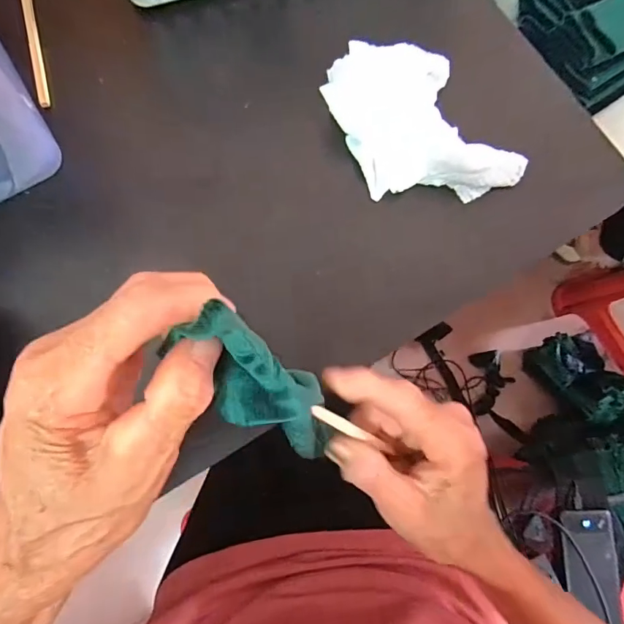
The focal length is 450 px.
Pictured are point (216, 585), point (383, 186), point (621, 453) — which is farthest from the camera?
point (621, 453)

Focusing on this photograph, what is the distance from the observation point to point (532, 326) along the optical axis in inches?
43.16

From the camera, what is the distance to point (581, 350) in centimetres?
95.7

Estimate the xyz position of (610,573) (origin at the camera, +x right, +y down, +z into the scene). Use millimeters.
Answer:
(396, 347, 598)

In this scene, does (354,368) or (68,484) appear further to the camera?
(354,368)

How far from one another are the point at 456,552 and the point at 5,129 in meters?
0.341

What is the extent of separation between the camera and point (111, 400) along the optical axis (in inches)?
6.38

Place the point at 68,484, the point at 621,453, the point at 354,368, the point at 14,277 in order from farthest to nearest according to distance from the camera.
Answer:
the point at 621,453 > the point at 14,277 > the point at 354,368 > the point at 68,484

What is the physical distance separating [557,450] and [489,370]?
0.686 ft

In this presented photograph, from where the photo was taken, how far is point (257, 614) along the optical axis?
343 millimetres

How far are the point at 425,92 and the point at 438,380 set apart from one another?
31.85 inches

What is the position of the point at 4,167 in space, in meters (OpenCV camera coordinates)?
(-0.188, -0.088, 0.275)

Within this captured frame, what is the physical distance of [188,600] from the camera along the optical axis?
37.7 centimetres

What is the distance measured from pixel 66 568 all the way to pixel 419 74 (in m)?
0.337

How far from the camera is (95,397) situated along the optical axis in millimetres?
147

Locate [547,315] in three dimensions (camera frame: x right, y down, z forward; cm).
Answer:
(56.3, 0.8, 107.7)

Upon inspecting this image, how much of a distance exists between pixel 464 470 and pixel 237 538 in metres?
0.333

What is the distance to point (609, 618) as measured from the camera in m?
0.573

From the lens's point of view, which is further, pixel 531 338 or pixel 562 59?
pixel 531 338

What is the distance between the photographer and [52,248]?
34.8cm

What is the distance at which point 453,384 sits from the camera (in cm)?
102.7

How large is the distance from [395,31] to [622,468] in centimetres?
81.5

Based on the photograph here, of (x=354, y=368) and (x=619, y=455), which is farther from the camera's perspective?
(x=619, y=455)
